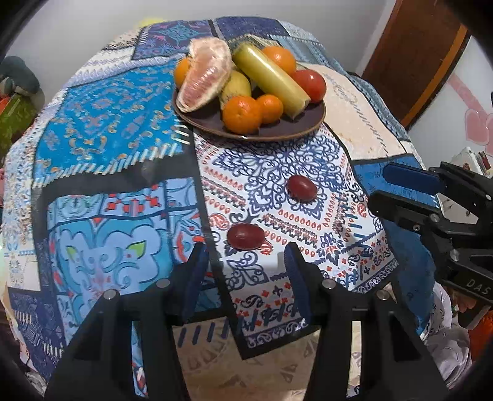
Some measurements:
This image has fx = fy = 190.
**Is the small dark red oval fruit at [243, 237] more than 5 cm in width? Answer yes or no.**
No.

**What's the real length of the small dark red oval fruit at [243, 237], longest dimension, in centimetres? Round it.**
3 cm.

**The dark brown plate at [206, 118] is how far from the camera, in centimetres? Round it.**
19 cm.

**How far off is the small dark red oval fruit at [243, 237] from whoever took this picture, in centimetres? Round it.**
13 cm.

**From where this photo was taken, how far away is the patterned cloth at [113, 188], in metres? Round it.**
0.15 m.

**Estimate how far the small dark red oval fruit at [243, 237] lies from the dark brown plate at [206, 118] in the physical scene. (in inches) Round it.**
5 in.

